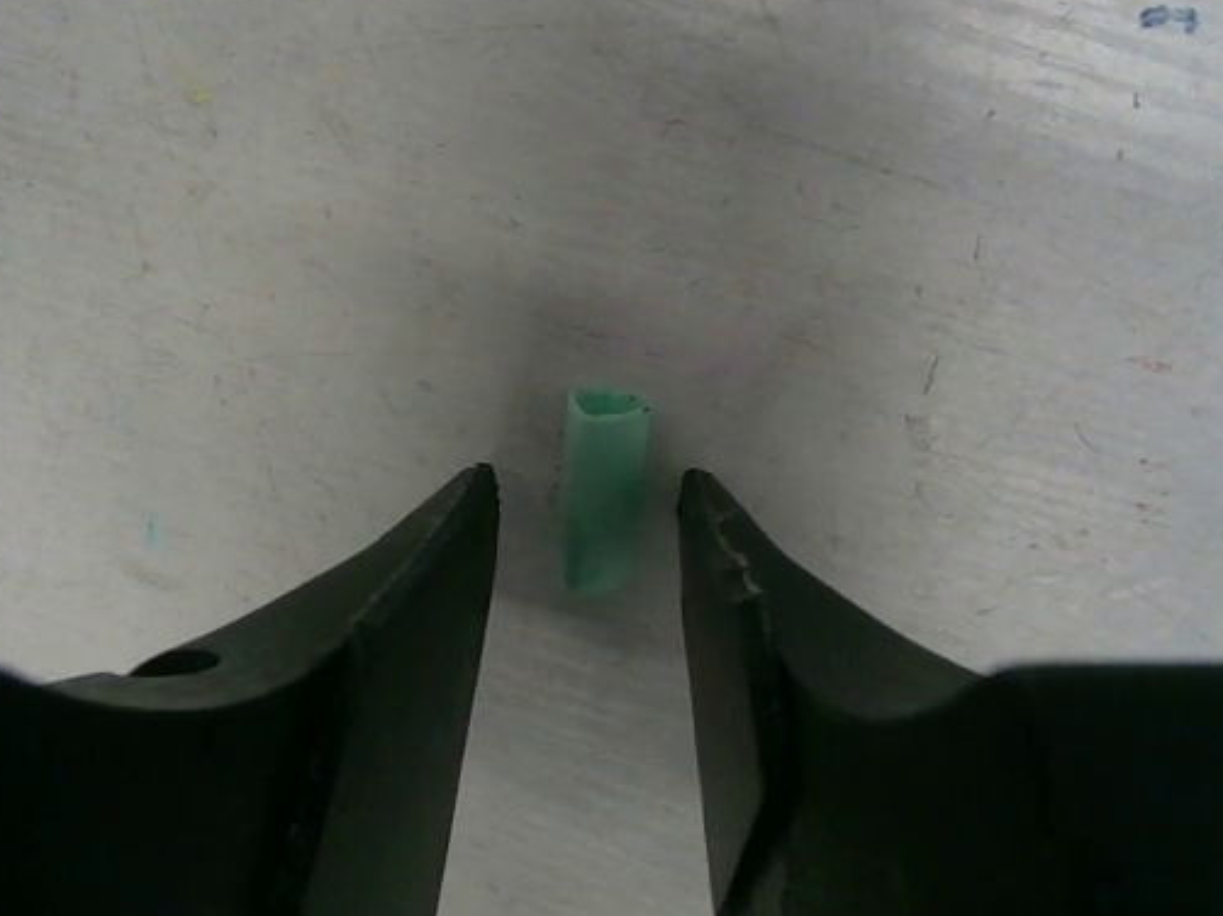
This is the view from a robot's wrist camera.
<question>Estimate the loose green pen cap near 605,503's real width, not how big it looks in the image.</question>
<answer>about 0.012m</answer>
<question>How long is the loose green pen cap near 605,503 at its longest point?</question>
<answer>about 0.033m</answer>
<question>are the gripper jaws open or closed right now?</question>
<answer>The jaws are open, with a gap between the two tips.</answer>
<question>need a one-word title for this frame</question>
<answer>Pregrasp</answer>
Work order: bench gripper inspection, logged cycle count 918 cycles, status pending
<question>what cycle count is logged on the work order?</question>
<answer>The logged cycle count is 918 cycles.</answer>
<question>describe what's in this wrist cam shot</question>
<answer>A small green hollow tube-like piece sits on a scuffed grey surface between two dark gripper fingers.</answer>
